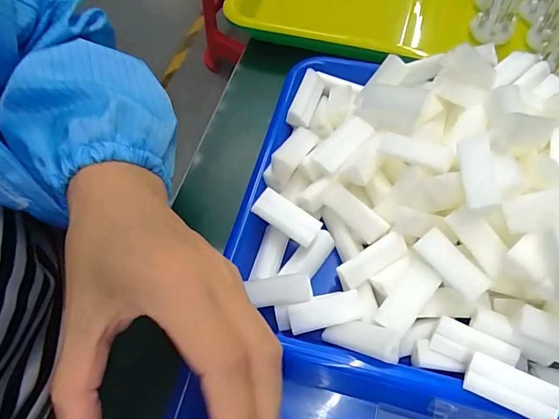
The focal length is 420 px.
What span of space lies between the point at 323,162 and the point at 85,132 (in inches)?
5.81

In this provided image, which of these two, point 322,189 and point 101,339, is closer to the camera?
point 101,339

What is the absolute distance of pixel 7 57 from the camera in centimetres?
25.7

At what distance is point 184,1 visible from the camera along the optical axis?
5.518ft

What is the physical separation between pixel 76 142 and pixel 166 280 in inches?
4.45

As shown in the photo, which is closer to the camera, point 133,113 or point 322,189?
point 133,113

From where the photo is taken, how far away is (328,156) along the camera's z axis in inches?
11.48

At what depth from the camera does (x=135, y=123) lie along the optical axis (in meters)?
0.25

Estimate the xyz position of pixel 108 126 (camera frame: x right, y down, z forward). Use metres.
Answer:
(-0.096, -0.047, 0.242)

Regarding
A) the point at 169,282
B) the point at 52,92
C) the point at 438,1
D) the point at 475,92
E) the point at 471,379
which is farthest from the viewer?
the point at 438,1

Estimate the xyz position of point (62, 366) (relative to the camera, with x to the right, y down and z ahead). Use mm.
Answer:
(-90, 66, 180)

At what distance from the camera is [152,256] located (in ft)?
0.60

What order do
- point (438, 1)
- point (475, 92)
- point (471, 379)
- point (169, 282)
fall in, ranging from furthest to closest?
1. point (438, 1)
2. point (475, 92)
3. point (471, 379)
4. point (169, 282)

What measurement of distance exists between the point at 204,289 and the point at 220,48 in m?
1.16

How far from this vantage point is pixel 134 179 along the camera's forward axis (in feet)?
0.80

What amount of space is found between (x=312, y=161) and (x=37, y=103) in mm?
173

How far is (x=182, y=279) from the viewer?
0.586 feet

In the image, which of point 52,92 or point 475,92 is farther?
point 475,92

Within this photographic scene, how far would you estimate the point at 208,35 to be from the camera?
4.041 ft

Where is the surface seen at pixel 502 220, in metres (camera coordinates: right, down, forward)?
(0.130, 0.006, 0.243)

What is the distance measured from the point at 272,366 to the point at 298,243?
0.11m

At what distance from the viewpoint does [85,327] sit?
0.616 ft

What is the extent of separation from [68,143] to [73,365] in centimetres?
12.4
